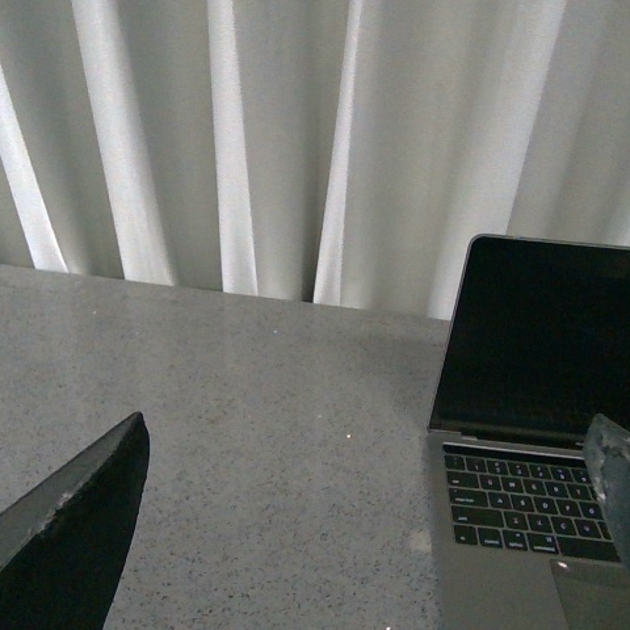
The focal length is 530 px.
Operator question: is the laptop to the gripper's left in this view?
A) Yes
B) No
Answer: B)
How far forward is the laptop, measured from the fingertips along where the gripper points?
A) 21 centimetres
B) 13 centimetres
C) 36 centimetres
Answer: A)
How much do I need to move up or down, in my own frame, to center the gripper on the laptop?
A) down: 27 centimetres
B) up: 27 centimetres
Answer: A)
